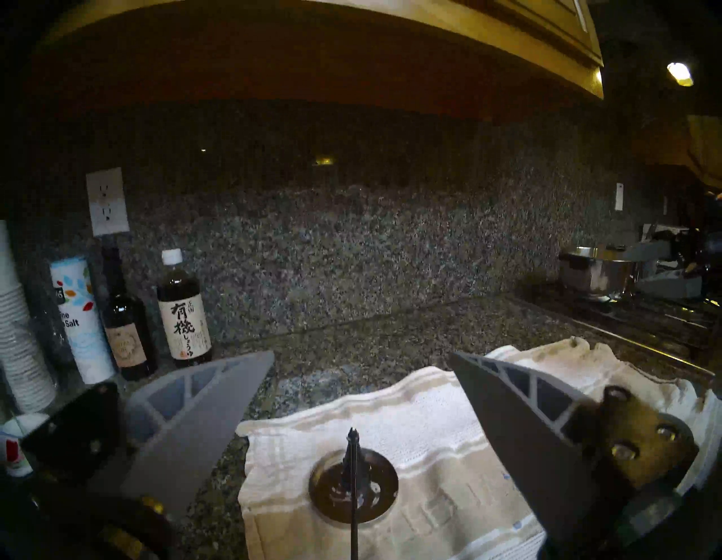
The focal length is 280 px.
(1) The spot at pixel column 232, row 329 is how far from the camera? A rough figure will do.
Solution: It's roughly 52 cm from the lens.
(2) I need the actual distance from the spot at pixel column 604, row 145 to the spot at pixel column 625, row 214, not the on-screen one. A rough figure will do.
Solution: About 36 cm.
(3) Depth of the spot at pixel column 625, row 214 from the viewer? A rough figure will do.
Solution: It's about 99 cm away.
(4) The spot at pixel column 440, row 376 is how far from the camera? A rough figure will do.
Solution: It's 37 cm away.
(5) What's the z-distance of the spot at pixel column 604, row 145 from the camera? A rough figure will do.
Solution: It's 85 cm away.
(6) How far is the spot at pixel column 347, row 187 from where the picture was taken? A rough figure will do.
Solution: Around 54 cm.
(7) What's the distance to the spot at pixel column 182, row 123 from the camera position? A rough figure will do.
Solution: I'd say 41 cm.
